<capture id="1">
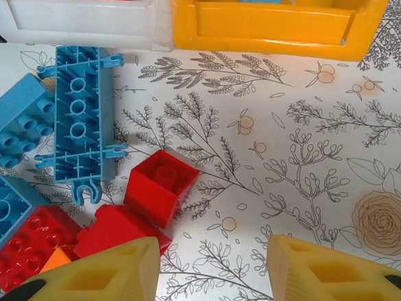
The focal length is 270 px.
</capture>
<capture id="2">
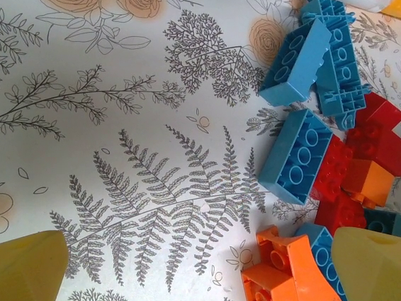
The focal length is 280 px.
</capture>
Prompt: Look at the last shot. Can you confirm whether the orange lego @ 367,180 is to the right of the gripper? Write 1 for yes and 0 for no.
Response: 1

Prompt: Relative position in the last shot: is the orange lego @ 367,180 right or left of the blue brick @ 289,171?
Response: right

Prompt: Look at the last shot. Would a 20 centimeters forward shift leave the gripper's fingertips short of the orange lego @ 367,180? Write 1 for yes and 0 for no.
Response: 0

